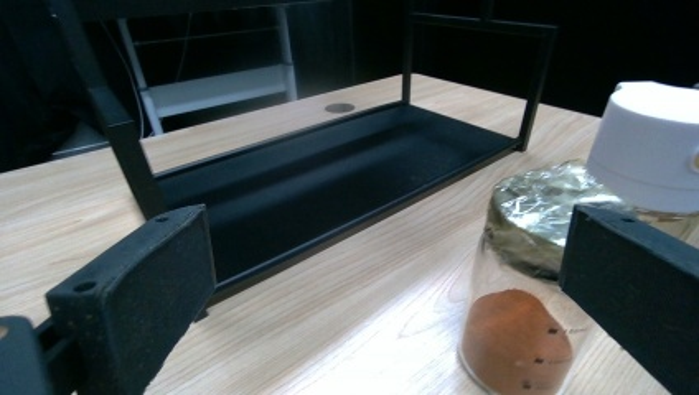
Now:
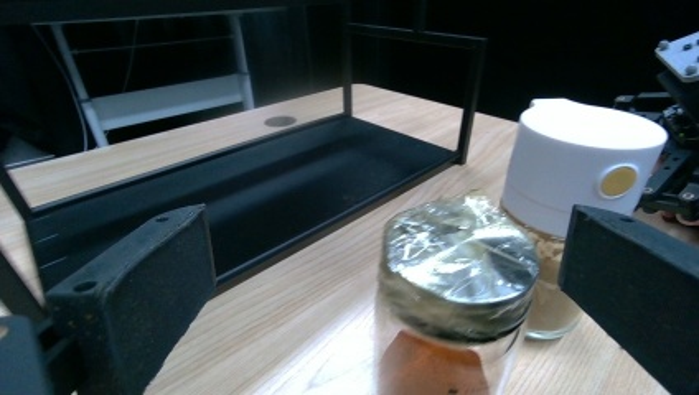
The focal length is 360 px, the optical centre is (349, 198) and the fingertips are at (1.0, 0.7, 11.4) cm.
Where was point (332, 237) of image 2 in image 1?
[404, 213]
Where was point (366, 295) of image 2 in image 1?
[443, 263]
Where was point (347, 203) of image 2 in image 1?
[415, 183]
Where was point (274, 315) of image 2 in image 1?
[359, 277]
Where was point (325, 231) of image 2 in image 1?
[398, 207]
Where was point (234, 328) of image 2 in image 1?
[326, 286]
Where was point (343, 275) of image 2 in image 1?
[419, 246]
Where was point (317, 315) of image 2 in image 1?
[399, 278]
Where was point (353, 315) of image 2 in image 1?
[432, 280]
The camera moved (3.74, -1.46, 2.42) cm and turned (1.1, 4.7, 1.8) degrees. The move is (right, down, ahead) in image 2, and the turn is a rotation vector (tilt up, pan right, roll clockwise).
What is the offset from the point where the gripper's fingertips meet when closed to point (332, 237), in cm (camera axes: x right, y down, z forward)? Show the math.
Match in image 1: (404, 213)
Lens distortion: small
With the camera's turn undone = (404, 213) rotated by (-1.1, -4.7, -1.8) degrees = (375, 219)
Disparity in x = 375 - 332 = 43 px
Pixels from centre = 375 - 349 = 26 px
Depth = (focal length * move right - pixels from centre * move ahead) / disparity = (360 * 3.74 - 26 * 2.42) / 43 = (1346.4 - 62.92) / 43 = 1283.48 / 43 = 29.8 cm
Right of the camera = (x - centre x) * depth / focal length = (332 - 349) * 29.8 / 360 = -1.4 cm
Down from the camera = (y - centre y) * depth / focal length = (237 - 198) * 29.8 / 360 = 3.2 cm
From the fingertips = (right, down, depth) - fingertips = (-1.4, 3.2, 29.8) - (1.0, 0.7, 11.4) = (-2.4, 2.5, 18.4) cm
Between the fingers? no
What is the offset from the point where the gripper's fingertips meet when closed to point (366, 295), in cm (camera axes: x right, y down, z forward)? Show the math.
Match in image 1: (443, 263)
Lens distortion: small
With the camera's turn undone = (443, 263) rotated by (-1.1, -4.7, -1.8) degrees = (414, 266)
Disparity in x = 414 - 366 = 48 px
Pixels from centre = 414 - 349 = 65 px
Depth = (focal length * move right - pixels from centre * move ahead) / disparity = (360 * 3.74 - 65 * 2.42) / 48 = (1346.4 - 157.3) / 48 = 1189.1 / 48 = 24.8 cm
Right of the camera = (x - centre x) * depth / focal length = (366 - 349) * 24.8 / 360 = 1.2 cm
Down from the camera = (y - centre y) * depth / focal length = (295 - 198) * 24.8 / 360 = 6.7 cm
From the fingertips = (right, down, depth) - fingertips = (1.2, 6.7, 24.8) - (1.0, 0.7, 11.4) = (0.2, 6.0, 13.4) cm
Between the fingers? no
